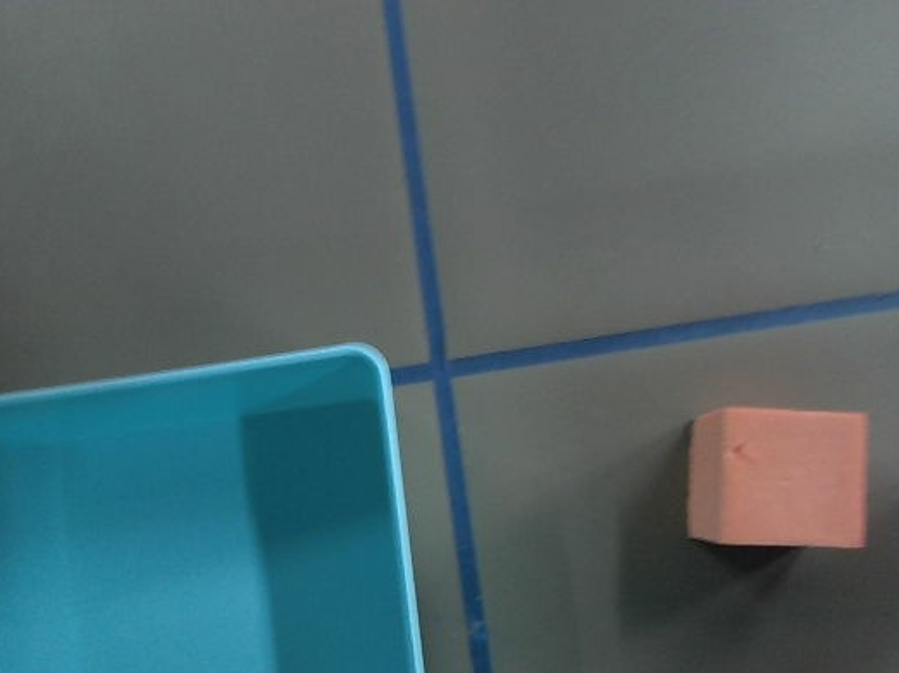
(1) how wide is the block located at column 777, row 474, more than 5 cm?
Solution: yes
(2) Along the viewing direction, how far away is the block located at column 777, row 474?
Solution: approximately 14.3 in
